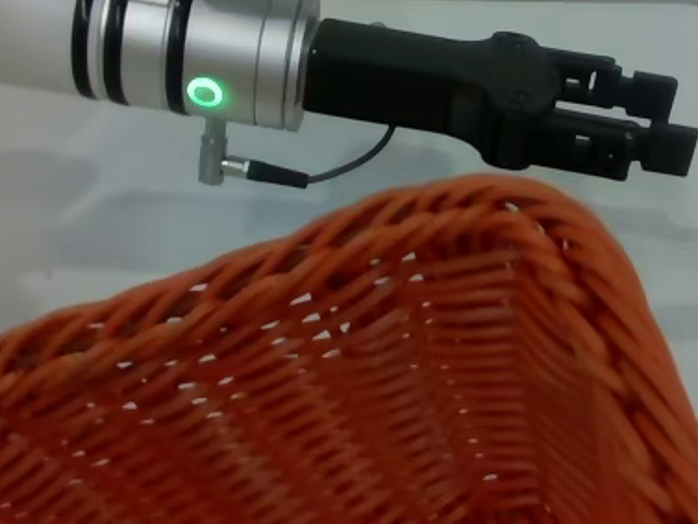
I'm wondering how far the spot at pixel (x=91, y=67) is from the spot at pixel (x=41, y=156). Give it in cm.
14.2 cm
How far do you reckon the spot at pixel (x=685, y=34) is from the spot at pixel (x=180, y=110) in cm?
35.9 cm
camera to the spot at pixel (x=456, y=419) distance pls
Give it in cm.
34.5 cm
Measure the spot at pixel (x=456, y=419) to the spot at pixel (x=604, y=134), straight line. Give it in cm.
12.8 cm
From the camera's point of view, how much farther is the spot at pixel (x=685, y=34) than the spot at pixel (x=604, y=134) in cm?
26.0 cm
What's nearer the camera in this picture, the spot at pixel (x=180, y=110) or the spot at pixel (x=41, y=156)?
the spot at pixel (x=180, y=110)
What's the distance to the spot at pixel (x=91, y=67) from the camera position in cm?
42.6 cm
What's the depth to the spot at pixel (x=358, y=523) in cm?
35.9 cm
